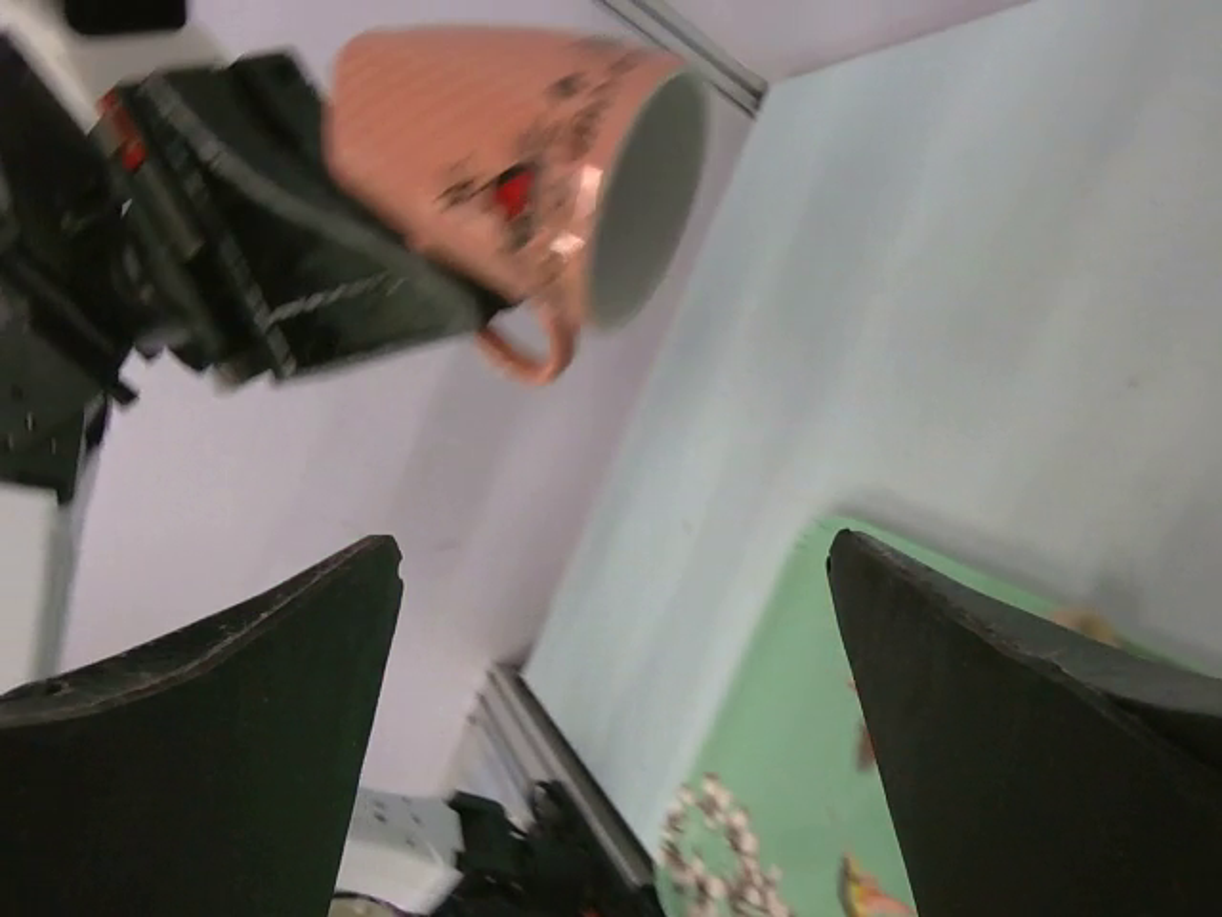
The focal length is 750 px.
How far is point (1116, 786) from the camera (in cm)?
6.4
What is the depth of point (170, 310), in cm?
27.4
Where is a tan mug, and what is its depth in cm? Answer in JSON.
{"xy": [531, 157], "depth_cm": 16.7}
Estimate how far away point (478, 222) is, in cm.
17.9
